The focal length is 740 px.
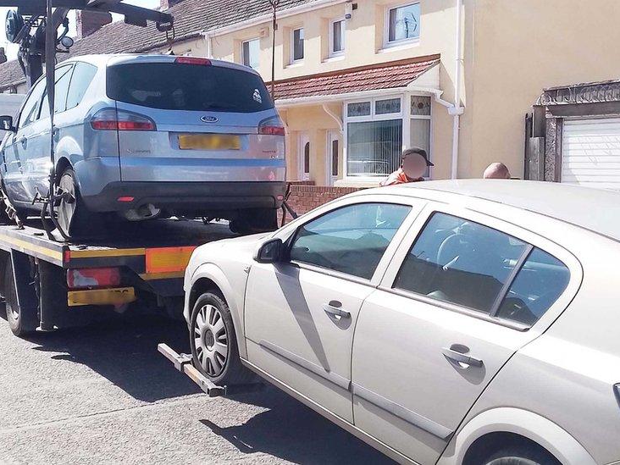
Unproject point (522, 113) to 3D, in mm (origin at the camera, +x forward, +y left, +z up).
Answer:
(14112, -4050, 2279)

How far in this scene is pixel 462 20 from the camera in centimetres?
1380

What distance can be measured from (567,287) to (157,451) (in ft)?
8.86

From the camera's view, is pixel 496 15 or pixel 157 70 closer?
pixel 157 70

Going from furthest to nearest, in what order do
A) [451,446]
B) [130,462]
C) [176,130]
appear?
[176,130] > [130,462] > [451,446]

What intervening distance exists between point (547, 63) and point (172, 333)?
399 inches

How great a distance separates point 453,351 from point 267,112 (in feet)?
12.9

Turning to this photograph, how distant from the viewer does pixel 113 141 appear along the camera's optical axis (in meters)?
5.70

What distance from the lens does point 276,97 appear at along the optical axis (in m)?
18.1

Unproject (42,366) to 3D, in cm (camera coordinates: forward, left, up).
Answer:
(607, 218, -109)

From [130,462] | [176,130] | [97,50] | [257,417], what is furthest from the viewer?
[97,50]

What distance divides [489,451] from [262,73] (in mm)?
17745

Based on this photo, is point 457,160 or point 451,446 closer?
point 451,446

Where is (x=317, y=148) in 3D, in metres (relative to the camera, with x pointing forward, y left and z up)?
(18.44, -0.18, 2.09)

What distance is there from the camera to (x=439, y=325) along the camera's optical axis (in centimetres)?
304

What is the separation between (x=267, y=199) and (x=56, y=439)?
2712mm

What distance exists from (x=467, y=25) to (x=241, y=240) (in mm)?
10242

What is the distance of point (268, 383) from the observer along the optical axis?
15.1 ft

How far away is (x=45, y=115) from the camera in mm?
7098

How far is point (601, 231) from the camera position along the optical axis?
9.11ft

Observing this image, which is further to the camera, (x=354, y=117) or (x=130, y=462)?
(x=354, y=117)

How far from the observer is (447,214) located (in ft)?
11.0

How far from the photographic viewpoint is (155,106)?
5933mm
